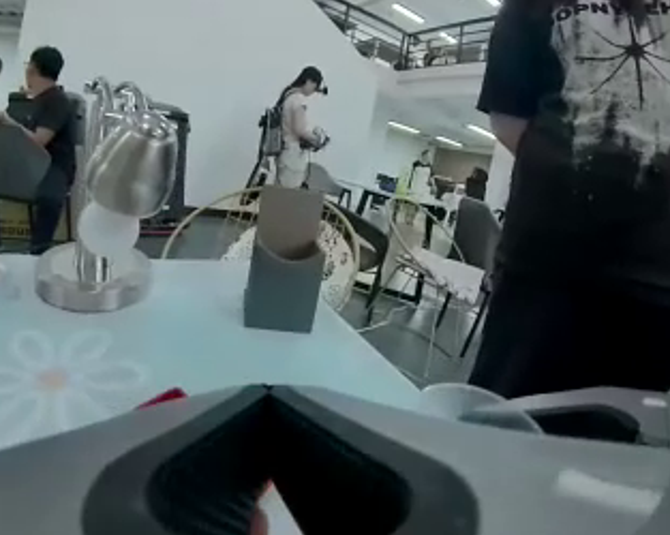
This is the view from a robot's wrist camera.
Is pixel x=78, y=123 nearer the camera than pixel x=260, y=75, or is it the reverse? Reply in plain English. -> Pixel x=78, y=123 is nearer.
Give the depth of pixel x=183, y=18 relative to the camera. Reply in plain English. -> Maybe 6.9 feet.
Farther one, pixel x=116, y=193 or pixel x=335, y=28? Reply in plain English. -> Pixel x=335, y=28 lies farther out.
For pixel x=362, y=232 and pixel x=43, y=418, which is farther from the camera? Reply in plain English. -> That would be pixel x=362, y=232.
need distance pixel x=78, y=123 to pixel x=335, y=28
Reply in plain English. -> ~9.1 feet
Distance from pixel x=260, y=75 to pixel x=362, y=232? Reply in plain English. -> It comes to 7.3 feet.
